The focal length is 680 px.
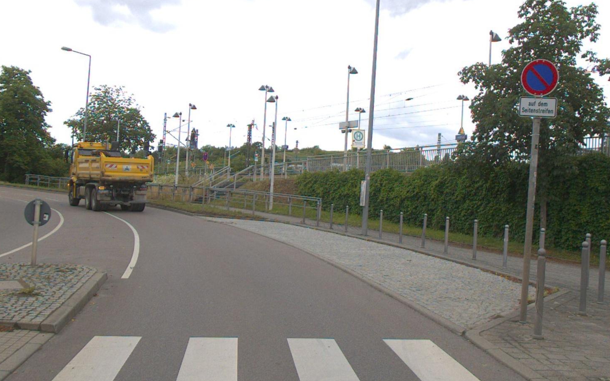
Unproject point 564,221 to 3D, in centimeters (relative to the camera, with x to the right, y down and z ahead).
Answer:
(969, 108, 2529)

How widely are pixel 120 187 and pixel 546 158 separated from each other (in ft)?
64.2

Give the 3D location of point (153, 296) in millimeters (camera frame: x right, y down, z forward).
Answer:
(-2124, 1419, 9528)

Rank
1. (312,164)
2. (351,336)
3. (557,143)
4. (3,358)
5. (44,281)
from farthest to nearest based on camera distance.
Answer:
(312,164), (557,143), (44,281), (351,336), (3,358)

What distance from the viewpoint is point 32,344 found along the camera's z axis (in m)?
6.53

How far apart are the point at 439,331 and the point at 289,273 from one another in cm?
521

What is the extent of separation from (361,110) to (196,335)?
193 feet

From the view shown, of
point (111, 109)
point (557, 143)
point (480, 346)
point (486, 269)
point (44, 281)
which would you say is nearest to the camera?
point (480, 346)

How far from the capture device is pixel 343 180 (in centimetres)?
3634

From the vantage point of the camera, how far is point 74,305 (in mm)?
8090

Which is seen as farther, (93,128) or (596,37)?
(93,128)

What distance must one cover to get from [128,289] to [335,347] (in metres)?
4.54

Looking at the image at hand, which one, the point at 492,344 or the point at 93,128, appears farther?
the point at 93,128

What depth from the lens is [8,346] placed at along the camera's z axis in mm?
6408

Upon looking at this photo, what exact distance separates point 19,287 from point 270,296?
11.2 feet

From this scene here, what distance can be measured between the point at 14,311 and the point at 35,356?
1.58 m

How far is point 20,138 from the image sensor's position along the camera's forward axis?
67933 mm

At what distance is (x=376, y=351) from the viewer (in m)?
6.50

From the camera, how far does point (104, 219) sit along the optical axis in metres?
27.6

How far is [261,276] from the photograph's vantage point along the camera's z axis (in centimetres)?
1192

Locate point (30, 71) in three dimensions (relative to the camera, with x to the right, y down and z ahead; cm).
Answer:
(-2836, -1173, 7010)

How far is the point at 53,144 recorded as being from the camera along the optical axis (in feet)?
237

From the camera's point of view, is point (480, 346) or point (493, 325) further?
point (493, 325)
